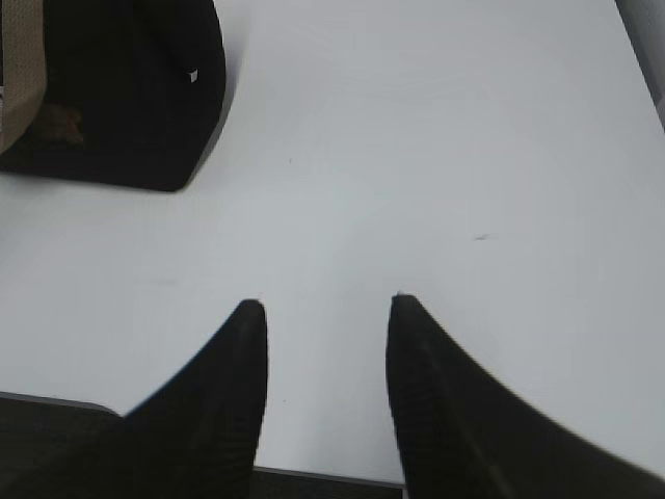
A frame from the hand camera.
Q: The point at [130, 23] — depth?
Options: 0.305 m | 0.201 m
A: 0.305 m
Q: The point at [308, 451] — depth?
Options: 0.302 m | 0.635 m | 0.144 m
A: 0.302 m
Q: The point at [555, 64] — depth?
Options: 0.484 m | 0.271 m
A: 0.484 m
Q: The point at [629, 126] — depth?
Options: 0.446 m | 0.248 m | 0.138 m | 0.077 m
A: 0.446 m
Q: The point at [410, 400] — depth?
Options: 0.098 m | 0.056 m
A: 0.098 m
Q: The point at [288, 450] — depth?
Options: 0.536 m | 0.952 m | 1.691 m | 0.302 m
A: 0.302 m
